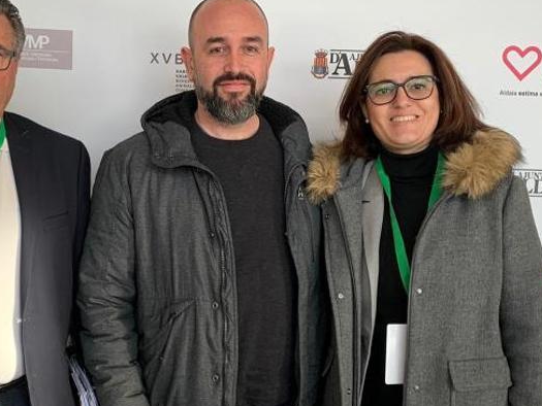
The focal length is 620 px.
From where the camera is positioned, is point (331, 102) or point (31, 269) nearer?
point (31, 269)

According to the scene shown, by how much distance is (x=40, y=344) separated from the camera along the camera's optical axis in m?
1.53

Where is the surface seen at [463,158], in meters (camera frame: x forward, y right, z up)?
(1.57, 0.46, 0.11)

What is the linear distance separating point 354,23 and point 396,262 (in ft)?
3.51

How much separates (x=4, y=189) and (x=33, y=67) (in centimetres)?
78

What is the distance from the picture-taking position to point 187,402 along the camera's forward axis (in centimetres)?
157

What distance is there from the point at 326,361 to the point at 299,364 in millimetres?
90

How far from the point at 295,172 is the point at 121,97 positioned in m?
0.86

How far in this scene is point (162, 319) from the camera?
1.60m

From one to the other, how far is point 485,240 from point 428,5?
1103 millimetres

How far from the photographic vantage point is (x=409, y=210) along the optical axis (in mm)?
1610

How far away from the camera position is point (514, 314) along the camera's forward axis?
156cm

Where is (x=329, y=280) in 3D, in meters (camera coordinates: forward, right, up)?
(1.59, 0.15, -0.20)

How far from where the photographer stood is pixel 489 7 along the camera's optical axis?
7.67ft

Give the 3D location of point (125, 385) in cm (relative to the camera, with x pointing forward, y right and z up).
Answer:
(153, -37, -47)

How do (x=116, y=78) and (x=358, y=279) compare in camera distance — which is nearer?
(x=358, y=279)

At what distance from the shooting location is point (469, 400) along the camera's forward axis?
1.52 meters

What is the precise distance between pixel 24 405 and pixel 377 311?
0.94 metres

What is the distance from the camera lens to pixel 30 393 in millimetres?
1496

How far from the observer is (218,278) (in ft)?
5.16

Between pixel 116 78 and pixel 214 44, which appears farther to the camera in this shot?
pixel 116 78
